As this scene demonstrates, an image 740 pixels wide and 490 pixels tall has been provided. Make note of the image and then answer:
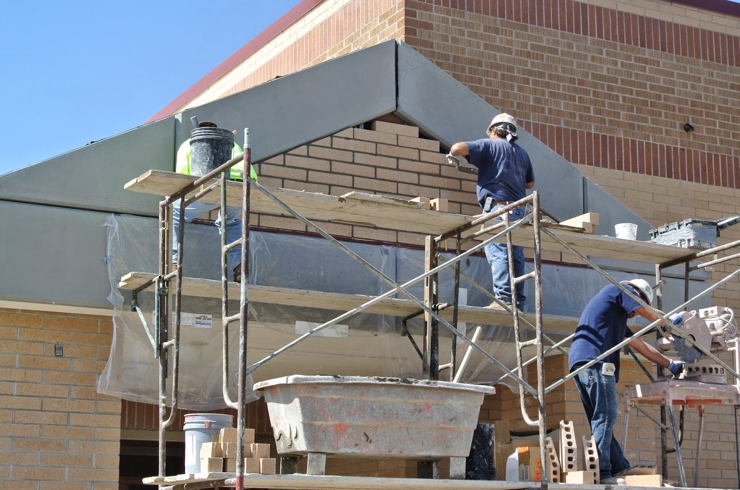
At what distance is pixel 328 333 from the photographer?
789 cm

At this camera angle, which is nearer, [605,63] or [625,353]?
[625,353]

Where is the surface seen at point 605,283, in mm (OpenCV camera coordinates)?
(2024, 334, 8680)

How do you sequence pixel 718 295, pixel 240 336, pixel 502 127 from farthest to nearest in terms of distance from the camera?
pixel 718 295, pixel 502 127, pixel 240 336

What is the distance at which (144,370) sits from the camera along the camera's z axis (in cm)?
715

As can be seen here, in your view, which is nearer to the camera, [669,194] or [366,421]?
[366,421]

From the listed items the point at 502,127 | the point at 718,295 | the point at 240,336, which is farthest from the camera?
the point at 718,295

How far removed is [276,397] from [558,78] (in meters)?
6.74

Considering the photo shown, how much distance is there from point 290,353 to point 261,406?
1439 mm

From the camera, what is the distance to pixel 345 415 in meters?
5.71

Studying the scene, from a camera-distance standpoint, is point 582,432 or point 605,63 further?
point 605,63

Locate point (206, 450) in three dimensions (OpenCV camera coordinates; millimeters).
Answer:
(-944, 1194, 5836)

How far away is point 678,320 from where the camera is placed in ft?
25.2

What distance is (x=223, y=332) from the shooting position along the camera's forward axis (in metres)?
6.10

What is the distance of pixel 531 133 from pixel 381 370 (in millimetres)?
3198

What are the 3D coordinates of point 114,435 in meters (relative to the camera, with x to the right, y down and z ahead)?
(-1.78, 1.33, 7.03)

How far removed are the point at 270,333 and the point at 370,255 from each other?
1.03 meters

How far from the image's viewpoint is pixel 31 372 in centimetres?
691

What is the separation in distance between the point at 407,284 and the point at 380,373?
340 cm

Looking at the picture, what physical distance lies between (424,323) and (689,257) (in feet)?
7.91

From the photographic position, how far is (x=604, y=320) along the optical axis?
23.6 feet

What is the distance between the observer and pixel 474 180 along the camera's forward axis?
877 cm

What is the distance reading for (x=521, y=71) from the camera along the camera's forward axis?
1122cm
